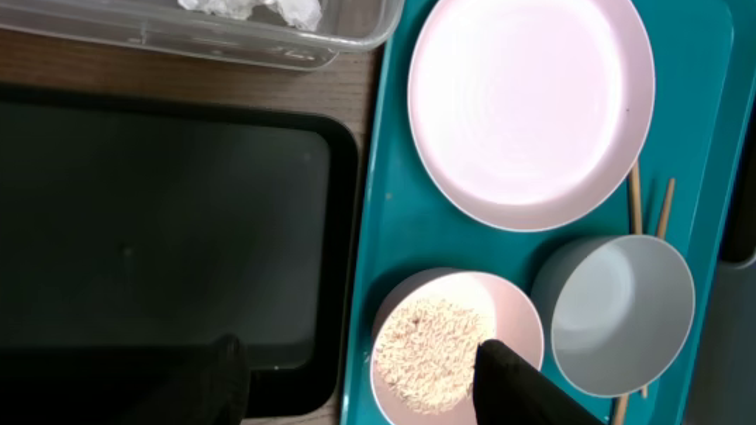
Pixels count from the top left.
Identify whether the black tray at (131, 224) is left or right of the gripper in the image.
I'd say left.

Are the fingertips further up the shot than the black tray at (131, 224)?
No.

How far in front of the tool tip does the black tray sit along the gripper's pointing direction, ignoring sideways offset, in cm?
17.4 centimeters in the pointing direction.

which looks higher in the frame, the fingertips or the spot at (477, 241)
The spot at (477, 241) is higher in the frame.

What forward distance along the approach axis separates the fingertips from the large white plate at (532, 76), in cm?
About 25.7 centimeters, forward only.

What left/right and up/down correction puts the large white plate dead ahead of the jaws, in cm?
12.0 centimeters to the right and 0.7 centimeters up, then it's aligned.

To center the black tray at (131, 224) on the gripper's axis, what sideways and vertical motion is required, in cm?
In the tool frame, pointing the fingers straight at the black tray at (131, 224) calls for a shift of 14.3 centimeters to the left and 6.7 centimeters down.

